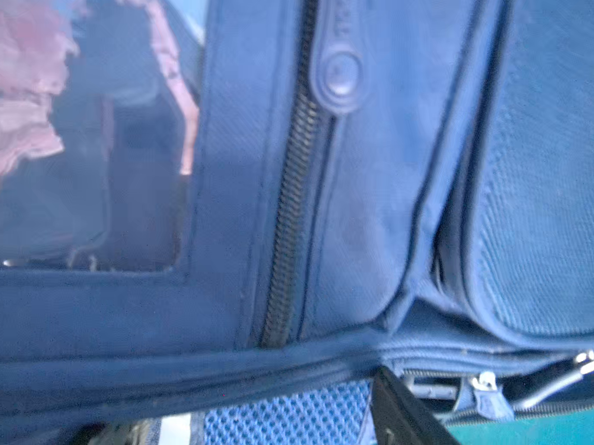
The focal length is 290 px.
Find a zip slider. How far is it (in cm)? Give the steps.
Pixel: (339, 80)
Edge pixels: (316, 21), (365, 21)
Apparent span = 365 - 316 = 49 px
Actual span: about 1.1 cm
Depth = focal length * actual span / apparent span = 290 * 1.1 / 49 = 6.5 cm
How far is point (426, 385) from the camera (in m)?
0.103
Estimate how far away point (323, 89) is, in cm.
6.8
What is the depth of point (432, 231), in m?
0.087
